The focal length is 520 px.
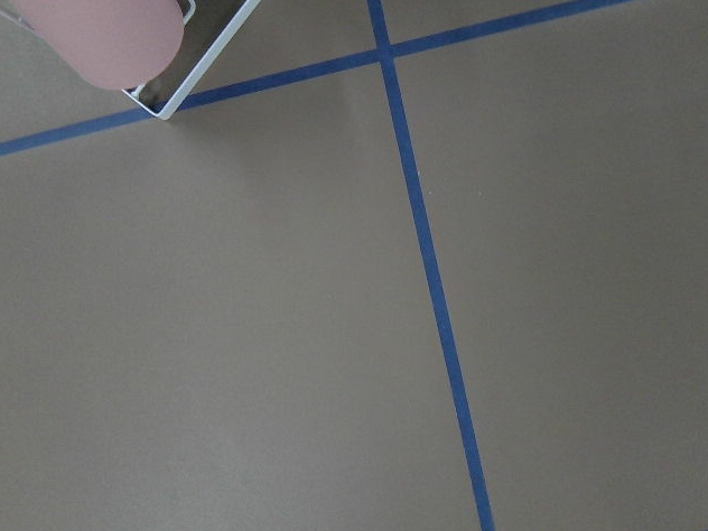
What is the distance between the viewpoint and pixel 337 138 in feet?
1.29

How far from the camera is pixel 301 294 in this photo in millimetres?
400

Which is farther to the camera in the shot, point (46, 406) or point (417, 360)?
point (46, 406)

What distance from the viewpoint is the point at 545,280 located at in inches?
15.17

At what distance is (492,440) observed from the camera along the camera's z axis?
395mm

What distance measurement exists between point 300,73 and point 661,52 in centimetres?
26.1

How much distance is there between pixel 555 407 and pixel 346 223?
20.8 centimetres

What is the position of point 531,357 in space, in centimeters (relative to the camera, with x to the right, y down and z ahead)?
(13.3, 6.9, 38.9)

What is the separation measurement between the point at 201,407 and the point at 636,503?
1.117ft

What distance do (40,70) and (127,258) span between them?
16.3 cm

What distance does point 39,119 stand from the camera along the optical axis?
16.17 inches

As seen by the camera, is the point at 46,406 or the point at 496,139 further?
the point at 46,406

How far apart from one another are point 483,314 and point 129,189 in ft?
0.95

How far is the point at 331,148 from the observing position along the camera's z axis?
15.48 inches

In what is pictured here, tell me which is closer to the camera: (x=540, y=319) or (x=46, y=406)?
(x=540, y=319)

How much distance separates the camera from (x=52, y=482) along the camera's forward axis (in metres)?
0.42

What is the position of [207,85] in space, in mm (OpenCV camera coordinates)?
(-111, -137, 398)

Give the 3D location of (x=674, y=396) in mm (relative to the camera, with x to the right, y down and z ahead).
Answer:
(237, 96, 382)

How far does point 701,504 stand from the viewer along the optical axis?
0.39 m

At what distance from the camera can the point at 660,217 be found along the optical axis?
37.7 centimetres

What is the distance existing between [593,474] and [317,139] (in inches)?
12.85
